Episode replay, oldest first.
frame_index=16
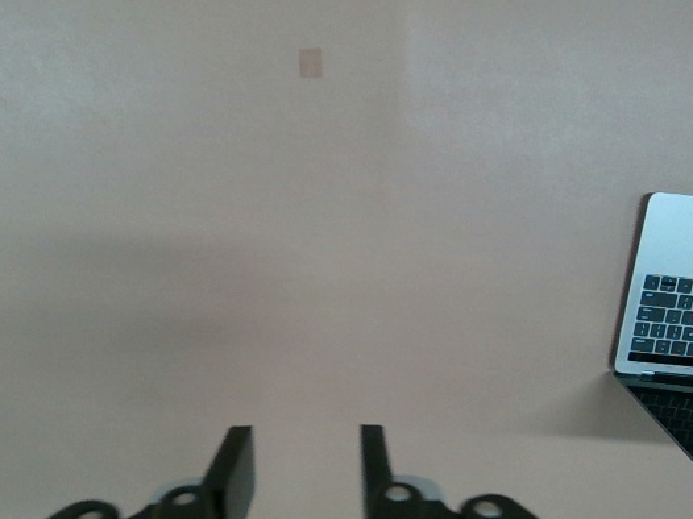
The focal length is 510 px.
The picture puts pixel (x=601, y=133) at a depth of 0.553 meters.
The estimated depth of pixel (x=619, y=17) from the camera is 0.532 meters.
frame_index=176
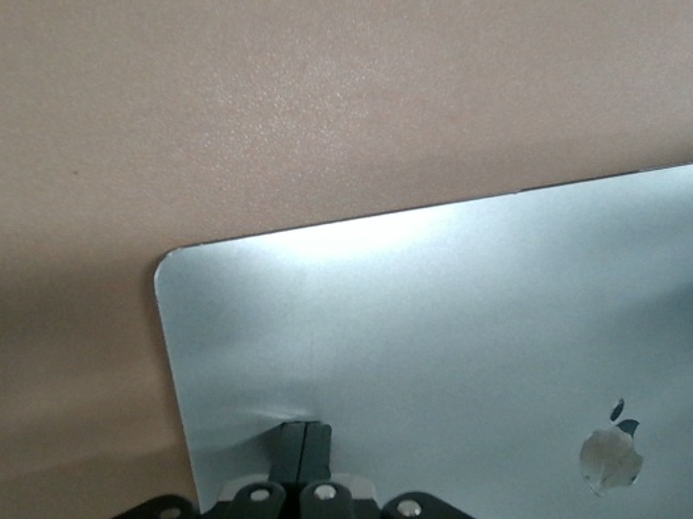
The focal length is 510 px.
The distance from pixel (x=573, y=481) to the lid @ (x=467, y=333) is 0.083 meters.
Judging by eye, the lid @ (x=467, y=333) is 0.179 meters from the camera.
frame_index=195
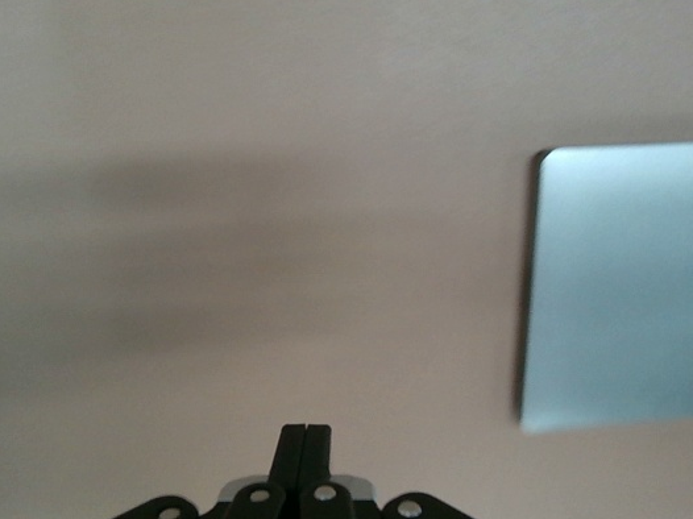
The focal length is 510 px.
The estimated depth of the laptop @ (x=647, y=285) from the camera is 0.361 meters.
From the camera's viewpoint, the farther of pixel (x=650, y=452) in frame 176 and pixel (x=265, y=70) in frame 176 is pixel (x=650, y=452) in frame 176.
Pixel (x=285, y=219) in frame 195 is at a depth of 0.326 meters.
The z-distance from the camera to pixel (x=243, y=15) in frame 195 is 0.288 meters.
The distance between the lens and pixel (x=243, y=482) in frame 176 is 0.133 meters.
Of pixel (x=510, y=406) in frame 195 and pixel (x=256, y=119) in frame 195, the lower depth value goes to pixel (x=256, y=119) in frame 195.
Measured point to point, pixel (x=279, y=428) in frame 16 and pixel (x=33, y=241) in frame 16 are 0.361 meters apart.
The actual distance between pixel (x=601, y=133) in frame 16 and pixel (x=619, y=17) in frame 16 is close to 0.118 meters.
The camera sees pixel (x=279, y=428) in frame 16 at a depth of 0.617 meters.
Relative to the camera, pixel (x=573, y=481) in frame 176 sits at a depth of 0.203 meters.
